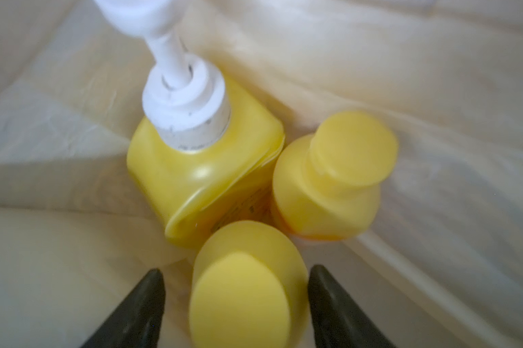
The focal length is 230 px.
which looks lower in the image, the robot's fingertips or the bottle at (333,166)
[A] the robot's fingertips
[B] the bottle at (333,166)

A

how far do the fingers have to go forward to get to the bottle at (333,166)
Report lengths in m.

0.007 metres

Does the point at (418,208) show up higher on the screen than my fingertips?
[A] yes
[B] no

A

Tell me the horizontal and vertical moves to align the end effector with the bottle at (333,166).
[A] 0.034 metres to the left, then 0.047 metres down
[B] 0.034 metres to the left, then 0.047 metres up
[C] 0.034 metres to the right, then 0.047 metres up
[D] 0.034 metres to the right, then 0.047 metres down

C

